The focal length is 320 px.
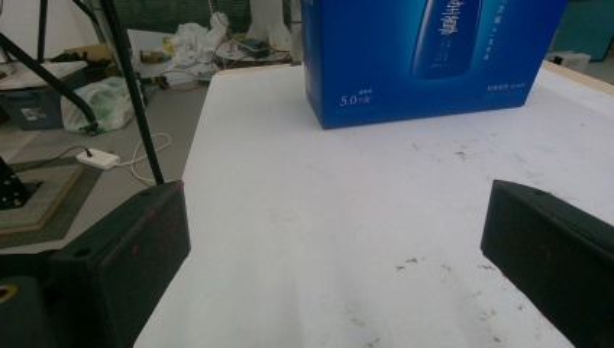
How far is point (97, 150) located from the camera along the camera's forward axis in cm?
173.4

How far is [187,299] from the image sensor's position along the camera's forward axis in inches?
7.38

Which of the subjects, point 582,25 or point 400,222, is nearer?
point 400,222

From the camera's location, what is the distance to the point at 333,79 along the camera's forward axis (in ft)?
1.030

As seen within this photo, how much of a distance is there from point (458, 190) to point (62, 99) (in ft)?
7.663

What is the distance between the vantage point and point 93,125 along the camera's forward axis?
189.7 centimetres

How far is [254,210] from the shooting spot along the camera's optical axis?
247 millimetres

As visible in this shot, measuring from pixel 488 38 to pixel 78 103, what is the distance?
2140 millimetres

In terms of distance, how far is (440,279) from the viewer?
18.4 centimetres

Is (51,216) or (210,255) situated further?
(51,216)

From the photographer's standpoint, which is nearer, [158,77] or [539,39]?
[539,39]

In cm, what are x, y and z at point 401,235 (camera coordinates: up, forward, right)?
(-4.2, 21.3, 6.4)

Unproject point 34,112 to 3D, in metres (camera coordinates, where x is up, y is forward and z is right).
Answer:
(0.383, 1.954, -1.704)

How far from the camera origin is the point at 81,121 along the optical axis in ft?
6.383

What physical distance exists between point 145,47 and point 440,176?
2.571 meters

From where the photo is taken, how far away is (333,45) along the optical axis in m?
0.296

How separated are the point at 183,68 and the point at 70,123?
82.3 centimetres

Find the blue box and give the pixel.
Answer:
(426, 58)
